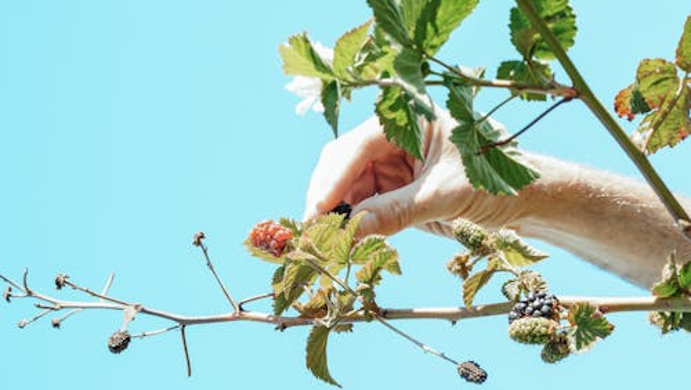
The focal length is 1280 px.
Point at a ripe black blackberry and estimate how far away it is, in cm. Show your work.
Pixel: (535, 307)
Opposite edges: (509, 313), (557, 303)
Apparent size = sqrt((557 - 509)^2 + (313 - 303)^2) = 49 px
Real size: about 2.8 cm
Distance from the camera = focal length * real size / apparent size = 1280 * 2.8 / 49 = 73.1 cm
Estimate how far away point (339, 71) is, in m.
0.652
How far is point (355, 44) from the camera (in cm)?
64.6
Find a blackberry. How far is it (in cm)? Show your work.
Pixel: (532, 331)
Opposite edges: (509, 331), (556, 329)
Apparent size = sqrt((556 - 509)^2 + (331 - 329)^2) = 47 px
Real size: about 2.6 cm
Distance from the camera = focal length * real size / apparent size = 1280 * 2.6 / 47 = 70.8 cm
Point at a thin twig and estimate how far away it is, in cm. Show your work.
Pixel: (523, 130)
Opposite edges: (478, 154), (571, 98)
Apparent size = sqrt((571 - 478)^2 + (154 - 98)^2) = 109 px
Real size: about 5.6 cm
Distance from the camera = focal length * real size / apparent size = 1280 * 5.6 / 109 = 65.8 cm
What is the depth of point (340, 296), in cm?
80.2
